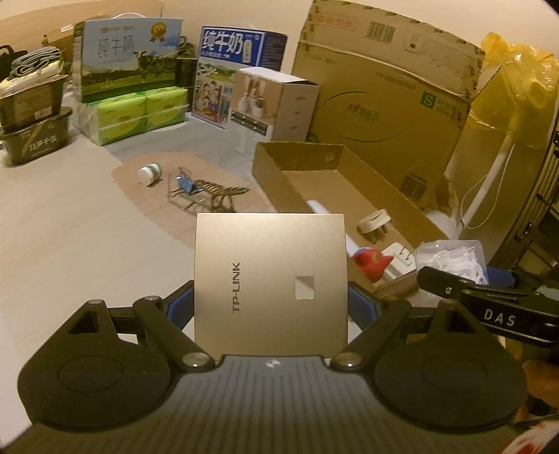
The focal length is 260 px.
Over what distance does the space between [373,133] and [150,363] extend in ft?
1.805

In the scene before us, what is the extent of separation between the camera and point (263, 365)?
5.8 centimetres

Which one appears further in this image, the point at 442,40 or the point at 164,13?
the point at 164,13

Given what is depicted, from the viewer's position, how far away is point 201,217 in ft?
0.464

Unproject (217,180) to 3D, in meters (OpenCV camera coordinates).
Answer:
(-0.099, -0.075, 0.460)

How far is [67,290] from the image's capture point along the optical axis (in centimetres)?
22.3

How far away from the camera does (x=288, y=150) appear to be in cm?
49.6

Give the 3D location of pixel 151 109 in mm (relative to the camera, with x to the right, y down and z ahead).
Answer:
(-295, -272, 544)

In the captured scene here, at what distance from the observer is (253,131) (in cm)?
50.7

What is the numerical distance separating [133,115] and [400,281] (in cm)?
61.7

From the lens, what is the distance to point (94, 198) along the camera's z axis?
350 mm

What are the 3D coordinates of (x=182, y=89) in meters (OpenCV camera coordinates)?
(-0.240, -0.351, 0.599)

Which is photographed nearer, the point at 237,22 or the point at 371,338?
the point at 371,338

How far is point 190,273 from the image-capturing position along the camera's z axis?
29.1cm

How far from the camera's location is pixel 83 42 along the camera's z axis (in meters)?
0.340

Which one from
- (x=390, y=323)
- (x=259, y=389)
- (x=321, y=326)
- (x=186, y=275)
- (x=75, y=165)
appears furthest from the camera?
(x=75, y=165)

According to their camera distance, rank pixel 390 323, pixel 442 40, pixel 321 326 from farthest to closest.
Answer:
pixel 442 40 > pixel 321 326 > pixel 390 323

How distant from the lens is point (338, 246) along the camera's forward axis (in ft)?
0.461

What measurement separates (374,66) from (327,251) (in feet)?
1.539

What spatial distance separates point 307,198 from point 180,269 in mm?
264

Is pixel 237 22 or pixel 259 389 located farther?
pixel 237 22

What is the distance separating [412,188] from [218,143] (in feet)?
1.473

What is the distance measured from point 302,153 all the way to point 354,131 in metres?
0.127
